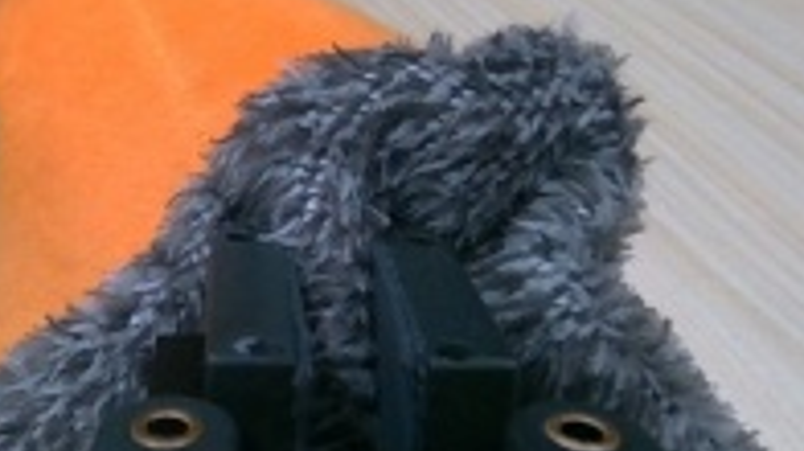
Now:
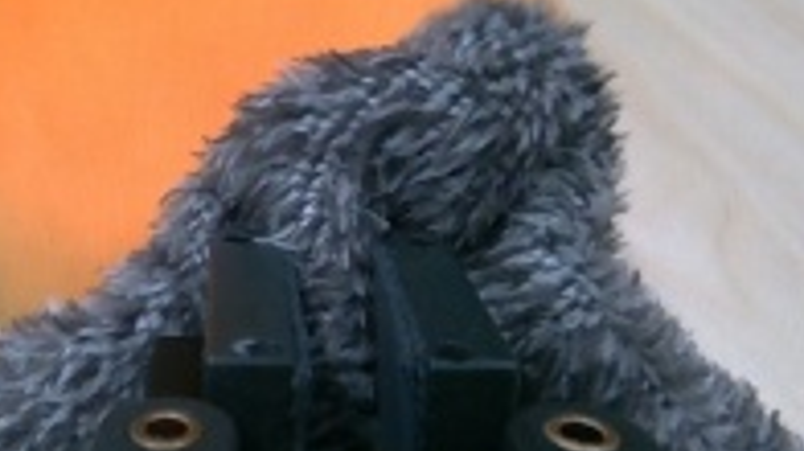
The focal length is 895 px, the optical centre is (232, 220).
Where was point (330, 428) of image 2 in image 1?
moved
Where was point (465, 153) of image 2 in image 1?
moved
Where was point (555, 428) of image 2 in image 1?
on the gripper
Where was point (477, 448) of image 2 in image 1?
on the gripper
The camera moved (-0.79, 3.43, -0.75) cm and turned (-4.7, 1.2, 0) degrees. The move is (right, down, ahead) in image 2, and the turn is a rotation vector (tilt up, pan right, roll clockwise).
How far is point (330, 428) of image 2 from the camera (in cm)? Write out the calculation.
In image 1: it moved, so can't triangulate
Depth by eye: about 8.8 cm
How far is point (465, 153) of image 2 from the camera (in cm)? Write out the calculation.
In image 1: it moved, so can't triangulate
Depth by eye: about 9.1 cm
